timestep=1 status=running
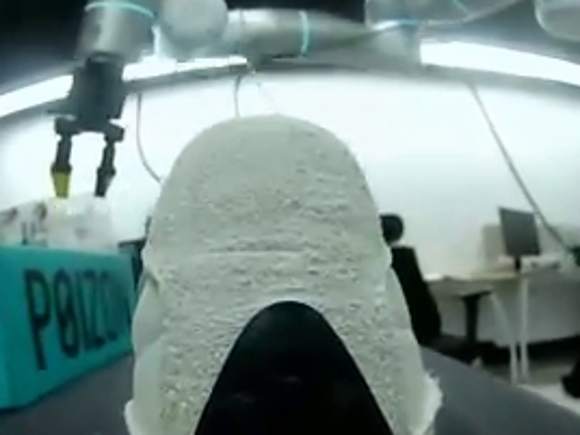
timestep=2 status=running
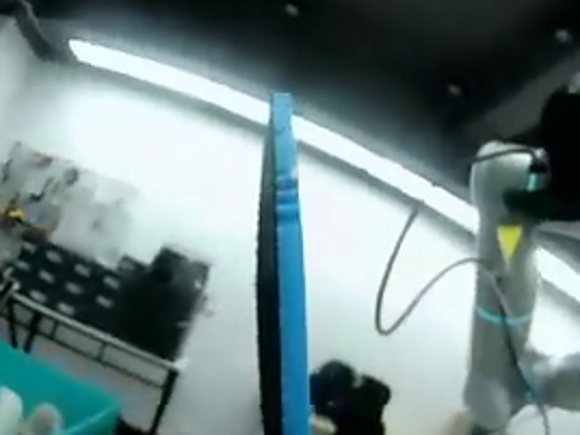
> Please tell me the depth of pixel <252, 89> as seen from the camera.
About 2980 mm.
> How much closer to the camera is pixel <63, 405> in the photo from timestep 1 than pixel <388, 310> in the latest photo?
2939 mm.
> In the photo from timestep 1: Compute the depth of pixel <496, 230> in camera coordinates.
About 3405 mm.
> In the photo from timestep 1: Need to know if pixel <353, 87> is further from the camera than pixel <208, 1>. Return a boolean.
True
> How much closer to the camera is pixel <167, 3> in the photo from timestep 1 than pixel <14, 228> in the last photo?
2378 mm.
